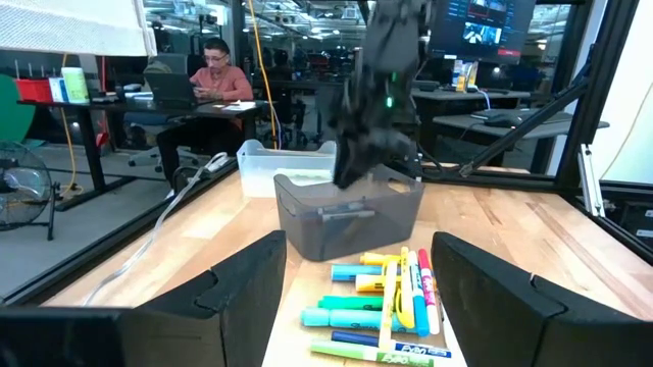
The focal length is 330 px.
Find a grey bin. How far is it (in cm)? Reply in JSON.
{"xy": [339, 223], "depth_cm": 41.5}
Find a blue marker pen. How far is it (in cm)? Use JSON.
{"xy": [350, 319], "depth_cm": 31.3}
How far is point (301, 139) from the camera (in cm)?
357.0
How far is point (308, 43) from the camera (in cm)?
375.9
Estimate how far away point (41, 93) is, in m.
2.193
